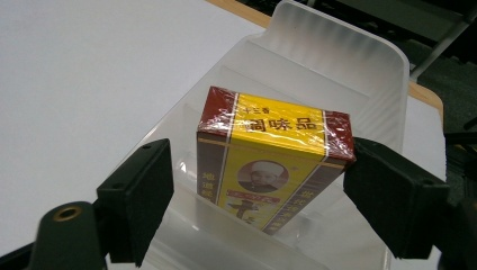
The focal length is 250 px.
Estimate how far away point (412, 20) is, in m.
1.37
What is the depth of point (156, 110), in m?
0.25
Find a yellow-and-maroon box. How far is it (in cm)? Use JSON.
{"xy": [276, 153], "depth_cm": 9.9}
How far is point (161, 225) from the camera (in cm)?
18.3
